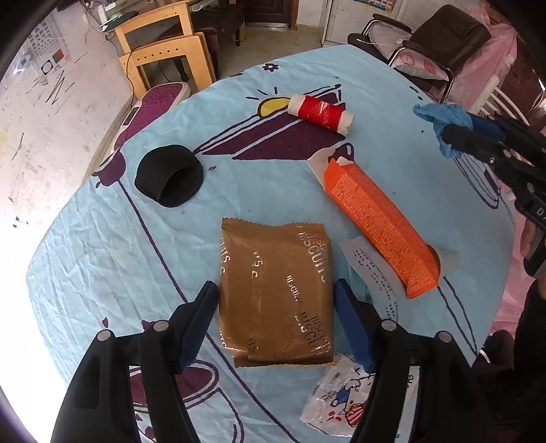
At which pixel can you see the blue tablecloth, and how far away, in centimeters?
[102, 239], 12.8 centimeters

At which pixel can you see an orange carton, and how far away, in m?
(379, 228), 0.117 m

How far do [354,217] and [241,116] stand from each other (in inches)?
4.98

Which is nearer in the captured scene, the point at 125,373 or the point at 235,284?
the point at 125,373

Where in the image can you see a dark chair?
(440,44)

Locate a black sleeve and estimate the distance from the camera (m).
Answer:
(169, 179), 0.136 m

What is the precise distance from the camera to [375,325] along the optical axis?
7.3cm

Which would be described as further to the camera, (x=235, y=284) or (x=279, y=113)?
(x=279, y=113)

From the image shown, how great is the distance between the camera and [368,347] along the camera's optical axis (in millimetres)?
64

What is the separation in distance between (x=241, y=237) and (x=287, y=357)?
0.074 metres

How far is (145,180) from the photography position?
0.130 meters

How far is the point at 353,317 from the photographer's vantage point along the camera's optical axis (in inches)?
3.29

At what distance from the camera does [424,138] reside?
167 millimetres

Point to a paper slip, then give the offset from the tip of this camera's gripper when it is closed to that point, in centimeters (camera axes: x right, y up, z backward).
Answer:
(372,273), offset (5.3, 1.3, 2.7)

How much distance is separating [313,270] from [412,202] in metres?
0.106

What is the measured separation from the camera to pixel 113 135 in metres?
1.033

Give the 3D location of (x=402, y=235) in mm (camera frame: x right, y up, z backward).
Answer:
(76, -2, -108)

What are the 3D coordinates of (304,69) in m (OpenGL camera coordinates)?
(0.035, 0.187, -0.186)

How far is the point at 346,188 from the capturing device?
0.123 metres

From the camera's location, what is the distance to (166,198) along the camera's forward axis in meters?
0.134

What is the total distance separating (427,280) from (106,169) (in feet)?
0.880

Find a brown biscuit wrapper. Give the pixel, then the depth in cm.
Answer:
[276,293], 11.1 cm

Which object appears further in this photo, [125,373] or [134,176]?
[134,176]
